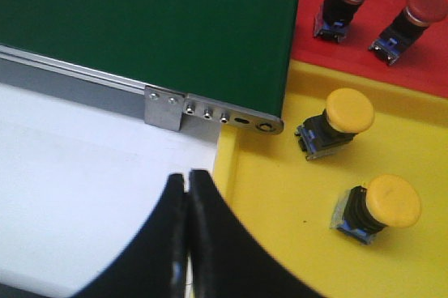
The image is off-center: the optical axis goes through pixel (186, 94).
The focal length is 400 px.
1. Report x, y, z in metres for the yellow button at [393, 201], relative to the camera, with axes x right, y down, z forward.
(0.142, 0.073, 0.277)
